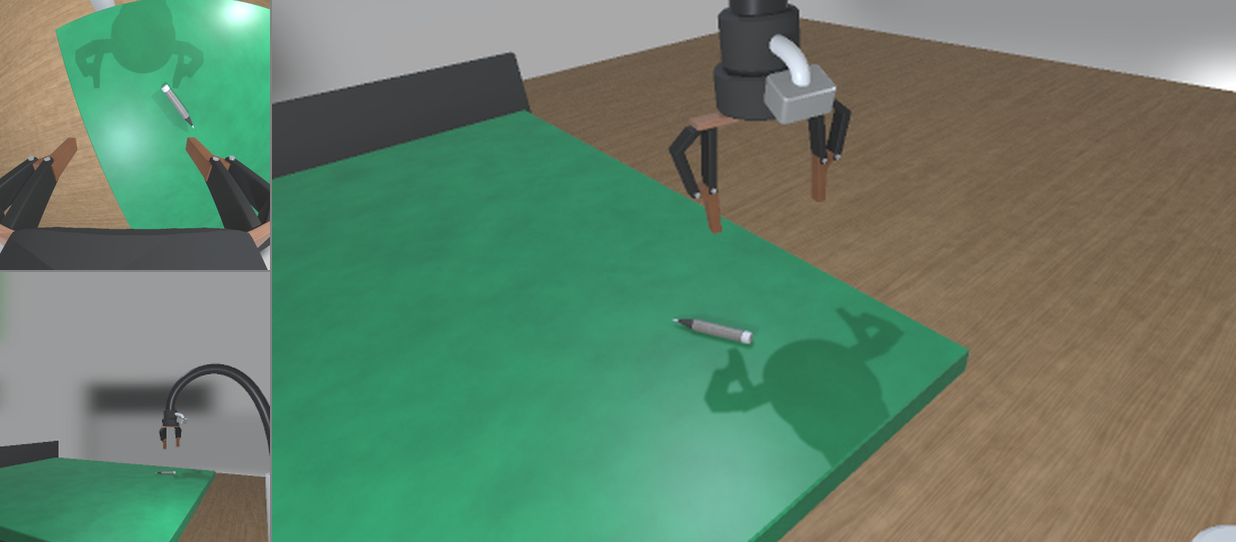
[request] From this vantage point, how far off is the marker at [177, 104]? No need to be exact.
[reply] 8 inches.
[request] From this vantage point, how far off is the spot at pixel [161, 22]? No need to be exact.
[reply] 7 inches.
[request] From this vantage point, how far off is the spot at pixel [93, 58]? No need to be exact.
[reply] 8 inches.
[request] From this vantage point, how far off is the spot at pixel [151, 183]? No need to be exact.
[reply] 11 inches.
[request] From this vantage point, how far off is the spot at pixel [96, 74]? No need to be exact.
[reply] 8 inches.
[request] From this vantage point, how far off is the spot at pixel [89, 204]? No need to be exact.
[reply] 62 inches.
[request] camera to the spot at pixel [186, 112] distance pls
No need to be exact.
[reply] 8 inches.
